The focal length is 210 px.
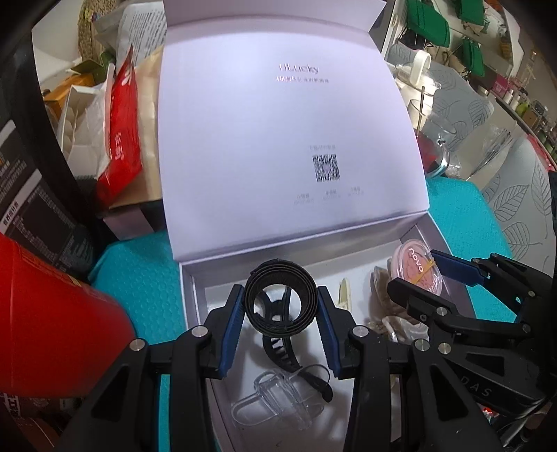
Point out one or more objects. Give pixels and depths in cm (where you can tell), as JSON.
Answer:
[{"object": "red container", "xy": [52, 323]}, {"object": "black coiled strap roll", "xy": [280, 290]}, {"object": "round pink blush compact", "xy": [416, 271], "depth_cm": 13.4}, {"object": "white gift box", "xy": [195, 289], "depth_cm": 14.0}, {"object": "cream clip", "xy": [345, 292], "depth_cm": 18.0}]

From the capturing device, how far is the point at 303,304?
11.3 cm

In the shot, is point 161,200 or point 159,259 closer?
point 161,200

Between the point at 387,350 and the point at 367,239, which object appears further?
the point at 367,239

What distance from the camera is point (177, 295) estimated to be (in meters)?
0.167

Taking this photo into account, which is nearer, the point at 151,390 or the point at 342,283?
the point at 151,390

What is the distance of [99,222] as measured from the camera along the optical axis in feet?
0.506

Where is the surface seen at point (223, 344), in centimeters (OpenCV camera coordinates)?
(-2.0, 4.1, 7.2)

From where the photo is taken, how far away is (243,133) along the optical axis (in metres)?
0.128

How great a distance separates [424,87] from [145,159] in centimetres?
38.7

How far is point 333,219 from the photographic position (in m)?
0.144

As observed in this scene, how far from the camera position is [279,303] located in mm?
157

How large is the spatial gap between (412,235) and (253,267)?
0.166m

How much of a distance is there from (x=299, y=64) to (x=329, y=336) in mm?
189

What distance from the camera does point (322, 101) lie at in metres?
0.138

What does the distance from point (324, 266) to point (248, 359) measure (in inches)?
4.13

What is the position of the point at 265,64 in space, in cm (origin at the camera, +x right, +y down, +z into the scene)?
(-0.9, -13.3, 12.7)

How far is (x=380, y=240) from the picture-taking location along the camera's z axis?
0.191 m
